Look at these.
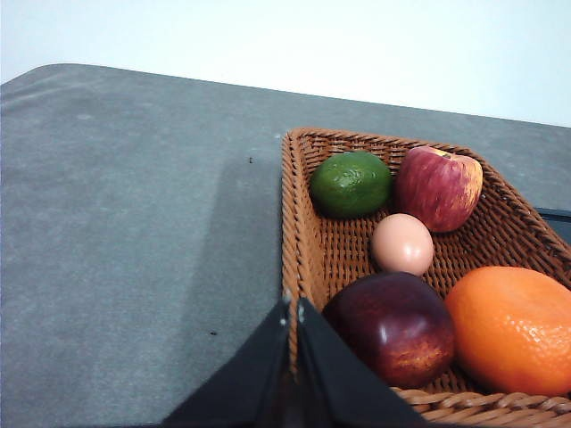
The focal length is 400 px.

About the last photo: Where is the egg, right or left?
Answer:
Right.
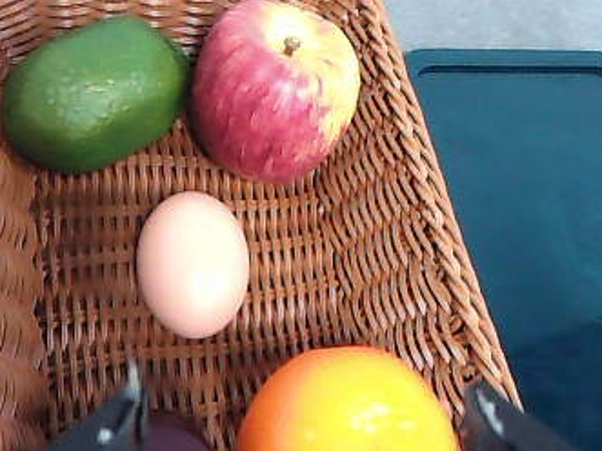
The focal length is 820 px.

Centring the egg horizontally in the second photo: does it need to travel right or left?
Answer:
Right.
